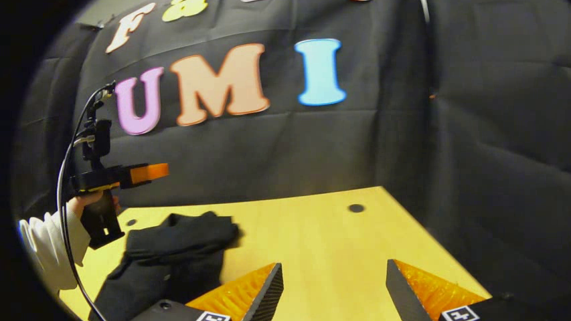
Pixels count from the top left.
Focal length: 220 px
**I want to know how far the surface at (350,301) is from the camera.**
0.292 m

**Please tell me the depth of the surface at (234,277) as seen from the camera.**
0.386 m

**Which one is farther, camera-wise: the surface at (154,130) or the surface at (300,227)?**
The surface at (154,130)

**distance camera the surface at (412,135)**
0.847 m

